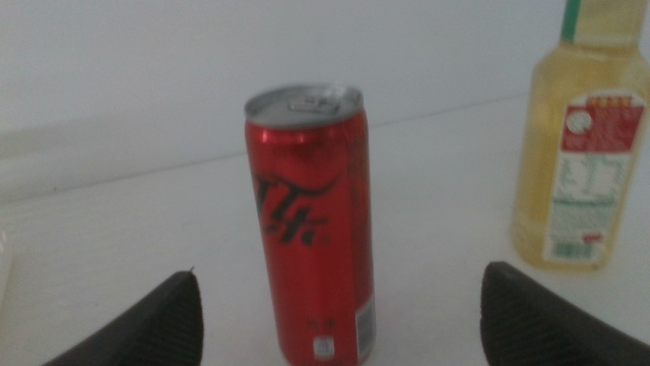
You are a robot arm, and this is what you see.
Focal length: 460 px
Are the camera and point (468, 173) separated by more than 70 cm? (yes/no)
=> No.
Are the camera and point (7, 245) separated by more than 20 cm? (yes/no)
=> Yes.
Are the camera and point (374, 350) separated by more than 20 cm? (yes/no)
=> Yes.
